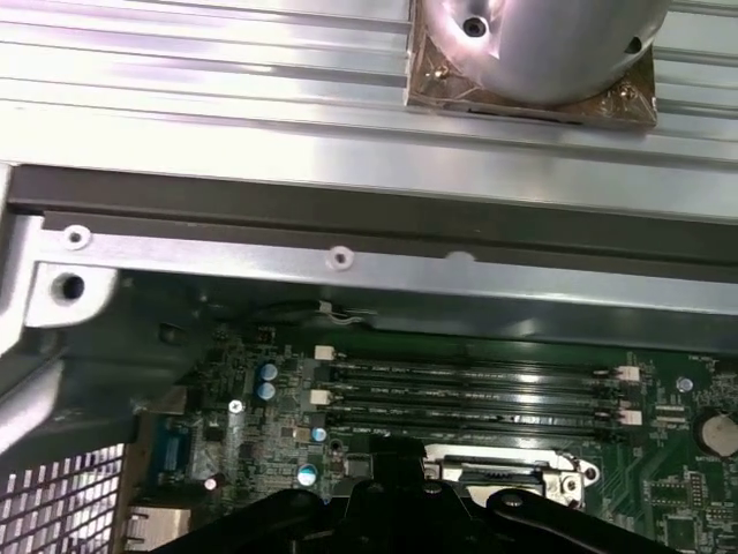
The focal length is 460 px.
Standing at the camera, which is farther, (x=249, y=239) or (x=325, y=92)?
(x=325, y=92)

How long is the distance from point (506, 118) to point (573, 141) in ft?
0.148

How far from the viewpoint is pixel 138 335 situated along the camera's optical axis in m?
0.128

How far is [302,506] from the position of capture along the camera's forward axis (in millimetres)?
100

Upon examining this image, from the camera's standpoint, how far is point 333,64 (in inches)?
11.45

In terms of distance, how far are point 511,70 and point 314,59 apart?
0.122 metres

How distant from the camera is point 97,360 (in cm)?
10.9

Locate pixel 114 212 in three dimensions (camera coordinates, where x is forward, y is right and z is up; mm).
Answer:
(87, -48, 14)

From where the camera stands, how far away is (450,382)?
0.232 metres

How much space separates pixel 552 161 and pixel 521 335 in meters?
0.125

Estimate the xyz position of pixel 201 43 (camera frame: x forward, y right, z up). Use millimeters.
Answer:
(284, -104, 151)

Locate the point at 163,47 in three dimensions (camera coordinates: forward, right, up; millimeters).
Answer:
(282, -127, 147)

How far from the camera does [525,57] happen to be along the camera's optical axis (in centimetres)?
25.6

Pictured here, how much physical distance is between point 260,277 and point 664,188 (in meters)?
0.293

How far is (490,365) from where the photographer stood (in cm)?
23.5

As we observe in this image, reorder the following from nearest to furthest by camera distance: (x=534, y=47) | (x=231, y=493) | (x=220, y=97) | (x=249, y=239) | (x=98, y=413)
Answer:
(x=249, y=239) < (x=98, y=413) < (x=231, y=493) < (x=534, y=47) < (x=220, y=97)

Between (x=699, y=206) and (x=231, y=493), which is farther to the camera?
(x=699, y=206)

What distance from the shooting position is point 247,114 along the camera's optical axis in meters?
0.276

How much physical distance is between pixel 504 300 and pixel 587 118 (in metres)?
0.249

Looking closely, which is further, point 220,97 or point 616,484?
point 220,97

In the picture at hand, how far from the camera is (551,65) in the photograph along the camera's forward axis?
0.843 feet

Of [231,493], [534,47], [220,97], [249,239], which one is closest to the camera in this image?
[249,239]

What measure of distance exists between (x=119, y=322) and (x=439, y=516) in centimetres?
9.0
